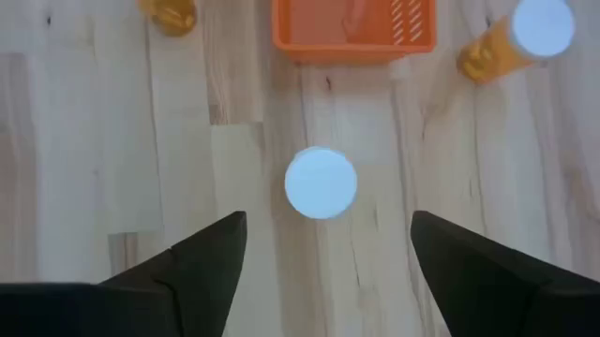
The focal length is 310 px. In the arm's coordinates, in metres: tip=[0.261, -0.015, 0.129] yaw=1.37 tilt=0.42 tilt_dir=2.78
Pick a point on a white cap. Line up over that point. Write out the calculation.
White cap: pixel (322, 173)
Going straight down, the gripper lands at: (308, 207)
Gap right in the picture ≈ 0.009 m
Gap up in the picture ≈ 0.020 m
Picture right, in the arm's axes = (cos(yaw), sin(yaw)) = (cos(1.37), sin(1.37)) = (0.199, 0.980)
Picture up, in the arm's axes = (-sin(yaw), cos(yaw)) = (-0.980, 0.199)
Move = gap right * picture right + gap up * picture up = 0.009 * (0.199, 0.980) + 0.020 * (-0.980, 0.199) = (-0.018, 0.013) m
New position = tip + move = (0.261, -0.015) + (-0.018, 0.013) = (0.243, -0.002) m
Length of the move = sqrt((-0.018)^2 + 0.013^2) = 0.022 m
Lined up already (within 0.02 m)? 0.022 >= 0.02, so no
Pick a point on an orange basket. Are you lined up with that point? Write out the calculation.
Orange basket: pixel (328, 31)
Going straight down, the gripper lands at: (308, 207)
Gap right in the picture ≈ 0.024 m
Gap up in the picture ≈ 0.145 m
Picture right, in the arm's axes = (cos(yaw), sin(yaw)) = (cos(1.37), sin(1.37)) = (0.199, 0.980)
Picture up, in the arm's axes = (-sin(yaw), cos(yaw)) = (-0.980, 0.199)
Move = gap right * picture right + gap up * picture up = 0.024 * (0.199, 0.980) + 0.145 * (-0.980, 0.199) = (-0.137, 0.052) m
New position = tip + move = (0.261, -0.015) + (-0.137, 0.052) = (0.124, 0.037) m
Length of the move = sqrt((-0.137)^2 + 0.052^2) = 0.147 m
Lined up (within 0.02 m)? 0.147 >= 0.02, so no
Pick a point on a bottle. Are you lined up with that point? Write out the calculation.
Bottle: pixel (528, 37)
Going straight down, the gripper lands at: (308, 207)
Gap right in the picture ≈ 0.150 m
Gap up in the picture ≈ 0.113 m
Picture right, in the arm's axes = (cos(yaw), sin(yaw)) = (cos(1.37), sin(1.37)) = (0.199, 0.980)
Picture up, in the arm's axes = (-sin(yaw), cos(yaw)) = (-0.980, 0.199)
Move = gap right * picture right + gap up * picture up = 0.150 * (0.199, 0.980) + 0.113 * (-0.980, 0.199) = (-0.081, 0.169) m
New position = tip + move = (0.261, -0.015) + (-0.081, 0.169) = (0.180, 0.154) m
Length of the move = sqrt((-0.081)^2 + 0.169^2) = 0.187 m
Lined up (within 0.02 m)? 0.187 >= 0.02, so no
